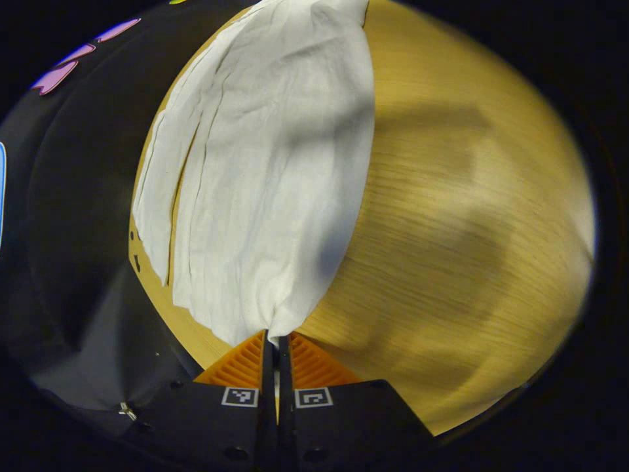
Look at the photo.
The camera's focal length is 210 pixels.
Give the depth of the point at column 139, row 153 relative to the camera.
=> 0.338 m
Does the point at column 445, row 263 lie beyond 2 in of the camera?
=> yes
